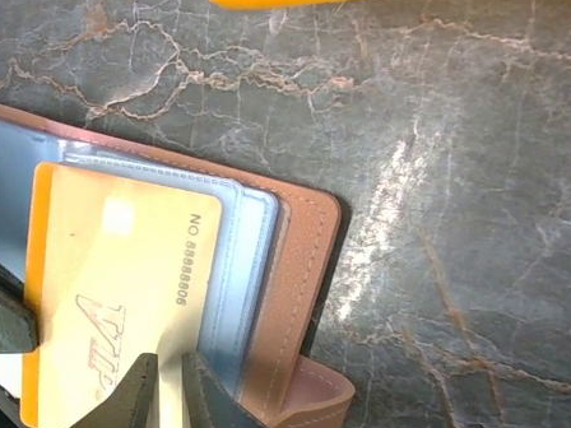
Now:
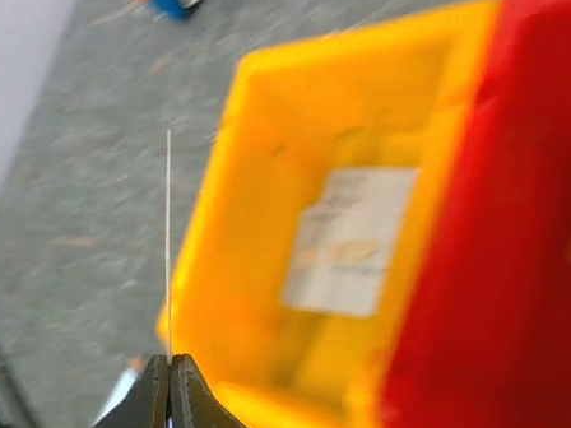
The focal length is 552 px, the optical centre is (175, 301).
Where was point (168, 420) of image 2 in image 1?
on the gripper
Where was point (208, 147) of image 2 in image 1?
out of view
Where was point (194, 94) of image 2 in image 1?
out of view
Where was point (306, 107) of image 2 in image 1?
out of view
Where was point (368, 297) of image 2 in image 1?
out of view
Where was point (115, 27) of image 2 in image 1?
out of view
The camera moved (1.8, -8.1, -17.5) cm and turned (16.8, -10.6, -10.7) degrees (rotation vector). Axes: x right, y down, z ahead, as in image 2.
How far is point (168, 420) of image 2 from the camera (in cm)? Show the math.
Same point in image 1: it moves with the camera, so can't triangulate
Estimated depth ≈ 9.9 cm
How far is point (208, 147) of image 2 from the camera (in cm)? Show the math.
Same point in image 1: out of view, so can't triangulate
Estimated depth ≈ 39.7 cm
